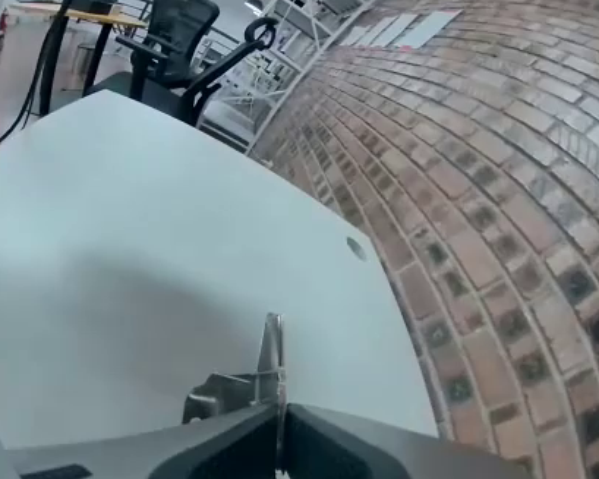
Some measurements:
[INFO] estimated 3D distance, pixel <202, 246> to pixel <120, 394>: 14.1 cm.
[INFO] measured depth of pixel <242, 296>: 19.1 cm.
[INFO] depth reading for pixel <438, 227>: 41.1 cm.
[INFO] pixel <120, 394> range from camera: 8.5 cm.
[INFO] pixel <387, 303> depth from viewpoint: 36.8 cm.
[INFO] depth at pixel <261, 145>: 205.5 cm.
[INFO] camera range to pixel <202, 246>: 19.9 cm.
